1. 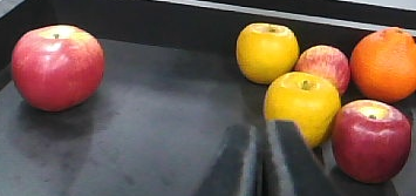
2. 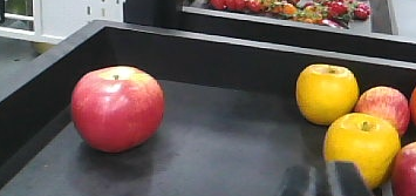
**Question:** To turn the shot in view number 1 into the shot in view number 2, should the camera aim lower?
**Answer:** no

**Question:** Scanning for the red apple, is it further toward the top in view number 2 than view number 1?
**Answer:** no

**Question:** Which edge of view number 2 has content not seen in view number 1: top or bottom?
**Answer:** top

